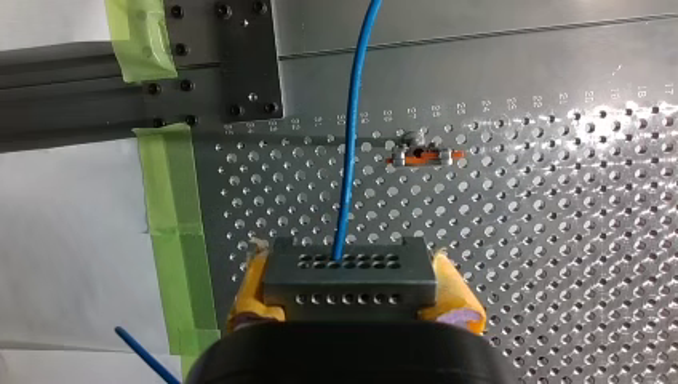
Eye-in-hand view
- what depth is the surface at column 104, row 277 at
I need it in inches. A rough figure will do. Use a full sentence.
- From where the picture was taken, the surface at column 104, row 277 is about 18 in away.
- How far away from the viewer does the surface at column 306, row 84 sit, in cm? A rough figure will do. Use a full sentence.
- The distance from the camera to the surface at column 306, row 84 is 41 cm.
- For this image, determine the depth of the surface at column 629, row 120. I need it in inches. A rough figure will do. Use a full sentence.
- The estimated depth of the surface at column 629, row 120 from the camera is 15 in.
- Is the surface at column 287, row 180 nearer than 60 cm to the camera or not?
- yes
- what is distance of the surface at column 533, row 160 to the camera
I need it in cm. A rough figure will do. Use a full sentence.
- The distance between the lens and the surface at column 533, row 160 is 40 cm.
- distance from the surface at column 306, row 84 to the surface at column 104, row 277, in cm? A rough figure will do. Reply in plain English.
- Straight-line distance, the surface at column 306, row 84 to the surface at column 104, row 277: 27 cm.
